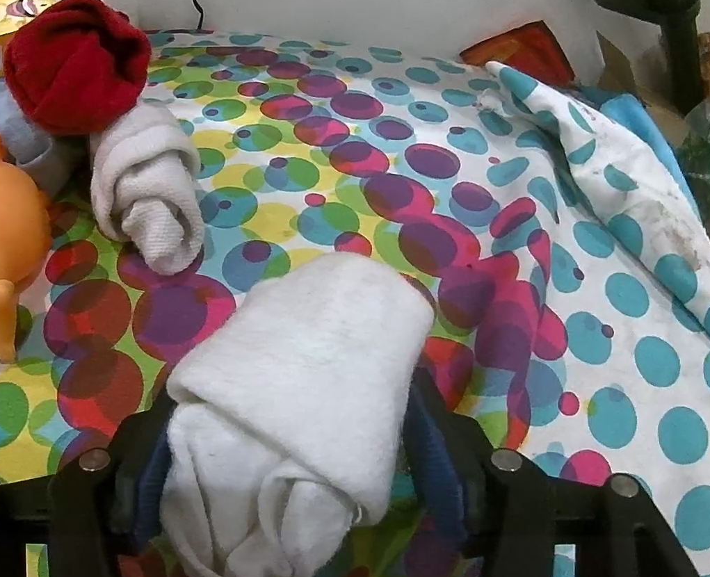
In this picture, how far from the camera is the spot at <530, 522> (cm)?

About 6.3 cm.

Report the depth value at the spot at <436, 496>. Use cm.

About 8.2 cm.

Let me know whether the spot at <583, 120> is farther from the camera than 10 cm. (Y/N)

Y.

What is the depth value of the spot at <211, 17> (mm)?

About 267 mm.

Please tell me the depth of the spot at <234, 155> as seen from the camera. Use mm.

About 188 mm.

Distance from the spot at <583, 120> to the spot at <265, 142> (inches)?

About 6.4 in.

